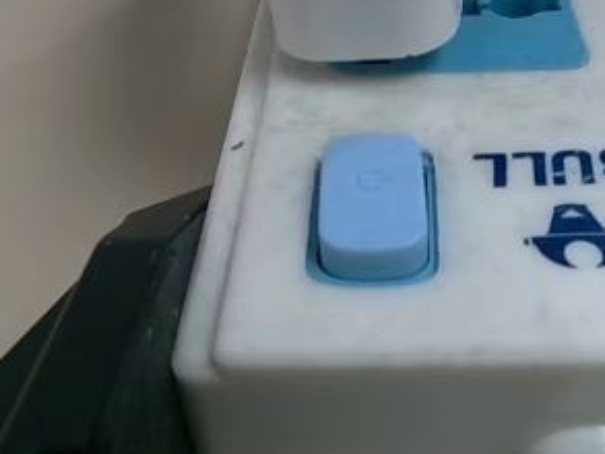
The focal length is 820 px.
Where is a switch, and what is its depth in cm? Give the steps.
Location: (374, 203)
Edge pixels: (316, 208), (428, 208)
Size in the image = 428 - 316 = 112 px
True size ~ 1.1 cm
Depth = focal length * true size / size in the image = 820 * 1.1 / 112 = 8.1 cm
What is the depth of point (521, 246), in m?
0.079
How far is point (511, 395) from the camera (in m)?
0.072
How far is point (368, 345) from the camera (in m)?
0.071
